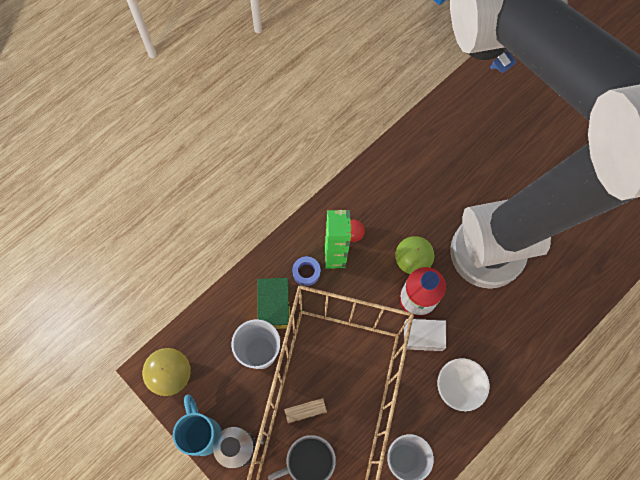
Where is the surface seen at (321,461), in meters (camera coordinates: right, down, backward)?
(0.003, 0.387, -1.195)

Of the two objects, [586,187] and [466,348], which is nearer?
[586,187]

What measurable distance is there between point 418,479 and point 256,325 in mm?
368

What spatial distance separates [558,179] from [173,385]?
2.339 ft

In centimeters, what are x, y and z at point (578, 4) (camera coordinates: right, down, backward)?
(56.6, -51.6, -150.0)

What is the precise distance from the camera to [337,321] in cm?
127.0

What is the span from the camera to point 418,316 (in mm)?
1279

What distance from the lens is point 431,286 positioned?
115.2cm

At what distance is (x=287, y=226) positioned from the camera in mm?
1332

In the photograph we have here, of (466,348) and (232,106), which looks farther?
(232,106)

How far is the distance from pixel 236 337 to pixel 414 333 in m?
0.318

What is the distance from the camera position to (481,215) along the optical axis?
3.784 ft

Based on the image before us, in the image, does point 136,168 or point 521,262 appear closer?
point 521,262

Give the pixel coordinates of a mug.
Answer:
(308,460)

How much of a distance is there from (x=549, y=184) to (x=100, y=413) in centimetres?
158.1

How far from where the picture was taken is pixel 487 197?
1.357m

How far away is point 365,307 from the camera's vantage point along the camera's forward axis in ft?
4.214

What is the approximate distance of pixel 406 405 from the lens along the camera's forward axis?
1230mm
